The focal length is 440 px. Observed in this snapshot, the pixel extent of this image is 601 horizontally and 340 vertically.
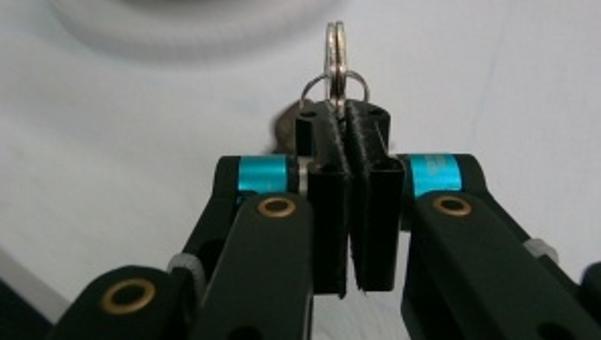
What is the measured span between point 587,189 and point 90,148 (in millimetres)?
176

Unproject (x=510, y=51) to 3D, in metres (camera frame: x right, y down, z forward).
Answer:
(0.090, -0.051, 0.185)

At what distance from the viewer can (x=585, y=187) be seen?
0.149 m

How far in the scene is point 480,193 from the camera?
0.085 m

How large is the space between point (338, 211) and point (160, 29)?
0.452 feet

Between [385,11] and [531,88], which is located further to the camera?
[385,11]

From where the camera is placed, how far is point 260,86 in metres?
0.177

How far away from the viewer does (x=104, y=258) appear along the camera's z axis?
138mm

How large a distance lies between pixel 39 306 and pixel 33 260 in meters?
0.016

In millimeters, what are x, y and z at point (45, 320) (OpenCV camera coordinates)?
(-73, 43, 127)

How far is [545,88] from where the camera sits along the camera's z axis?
6.86 inches

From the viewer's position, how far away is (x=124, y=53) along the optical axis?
188 mm

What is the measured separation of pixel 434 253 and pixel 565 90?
0.143 meters

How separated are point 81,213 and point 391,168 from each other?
0.363ft

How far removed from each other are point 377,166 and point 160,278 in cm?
4.5

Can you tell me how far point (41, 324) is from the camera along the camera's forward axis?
0.127 metres

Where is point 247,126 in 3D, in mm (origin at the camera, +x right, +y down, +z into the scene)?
(-20, -16, 165)

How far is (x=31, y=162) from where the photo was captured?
0.519 feet

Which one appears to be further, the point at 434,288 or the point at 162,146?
the point at 162,146

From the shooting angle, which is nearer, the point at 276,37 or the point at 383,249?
the point at 383,249

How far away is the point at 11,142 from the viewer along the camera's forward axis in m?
0.163

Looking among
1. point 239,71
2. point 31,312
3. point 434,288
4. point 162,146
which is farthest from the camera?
point 239,71

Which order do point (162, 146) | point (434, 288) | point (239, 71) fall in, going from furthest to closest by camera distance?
point (239, 71) → point (162, 146) → point (434, 288)
